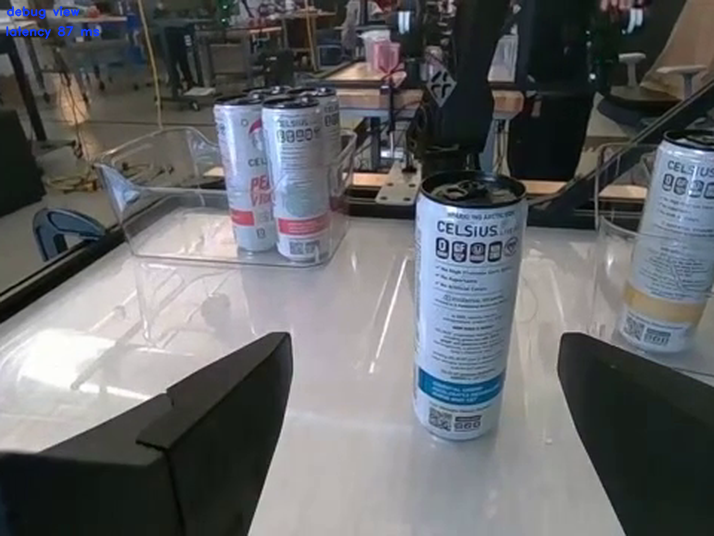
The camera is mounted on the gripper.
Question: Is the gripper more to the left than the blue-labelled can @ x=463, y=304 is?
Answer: yes

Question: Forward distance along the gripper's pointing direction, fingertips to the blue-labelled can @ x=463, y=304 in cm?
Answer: The fingertips would draw even with the blue-labelled can @ x=463, y=304 after a forward move of 13.5 cm.

